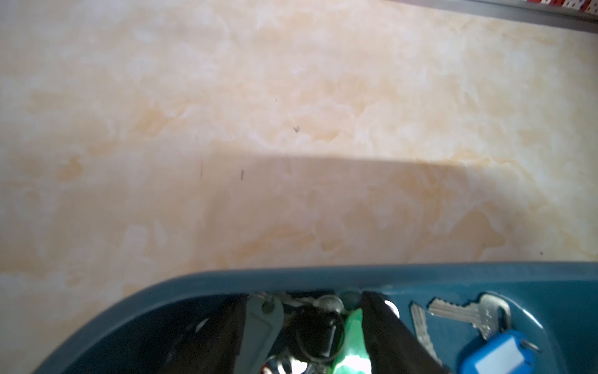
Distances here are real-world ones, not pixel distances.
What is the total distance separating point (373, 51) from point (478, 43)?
0.354 feet

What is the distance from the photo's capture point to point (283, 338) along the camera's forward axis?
106 mm

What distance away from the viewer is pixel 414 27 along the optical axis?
0.620ft

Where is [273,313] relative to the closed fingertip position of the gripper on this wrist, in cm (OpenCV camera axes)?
(-1.5, 1.2, 1.4)

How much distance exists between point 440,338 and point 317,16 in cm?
23.3

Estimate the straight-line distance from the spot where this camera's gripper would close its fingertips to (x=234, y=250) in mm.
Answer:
49

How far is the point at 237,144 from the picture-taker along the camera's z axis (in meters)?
0.139

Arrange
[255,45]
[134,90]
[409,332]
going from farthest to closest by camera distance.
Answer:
[255,45] → [134,90] → [409,332]

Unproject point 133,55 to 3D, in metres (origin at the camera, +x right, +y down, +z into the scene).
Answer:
(-0.117, -0.084, 0.146)

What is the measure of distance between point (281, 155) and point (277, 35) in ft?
0.314

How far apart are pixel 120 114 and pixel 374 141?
0.171 m

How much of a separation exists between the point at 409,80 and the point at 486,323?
0.167 m

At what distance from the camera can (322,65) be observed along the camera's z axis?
0.165 meters

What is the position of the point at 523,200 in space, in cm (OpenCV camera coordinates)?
(16.6, 1.1, 15.7)

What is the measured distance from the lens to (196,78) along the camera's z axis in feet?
0.485

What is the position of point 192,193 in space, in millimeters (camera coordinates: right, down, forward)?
(-66, 5, 127)

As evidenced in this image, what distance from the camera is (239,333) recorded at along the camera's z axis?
0.099 meters

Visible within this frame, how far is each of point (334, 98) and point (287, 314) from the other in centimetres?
13.7

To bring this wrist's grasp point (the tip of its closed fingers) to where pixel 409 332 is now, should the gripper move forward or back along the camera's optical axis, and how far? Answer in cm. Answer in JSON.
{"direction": "back", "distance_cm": 2.6}

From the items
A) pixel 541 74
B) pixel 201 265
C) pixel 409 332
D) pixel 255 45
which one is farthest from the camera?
pixel 541 74

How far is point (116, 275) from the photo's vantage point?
0.111 m

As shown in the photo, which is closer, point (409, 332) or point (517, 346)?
point (409, 332)

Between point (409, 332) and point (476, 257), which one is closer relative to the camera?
point (409, 332)

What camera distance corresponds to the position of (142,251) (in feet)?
0.380

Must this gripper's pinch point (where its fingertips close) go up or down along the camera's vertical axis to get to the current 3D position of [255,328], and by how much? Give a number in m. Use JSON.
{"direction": "down", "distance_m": 0.019}

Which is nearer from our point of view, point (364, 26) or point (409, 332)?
point (409, 332)

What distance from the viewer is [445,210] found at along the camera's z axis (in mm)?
146
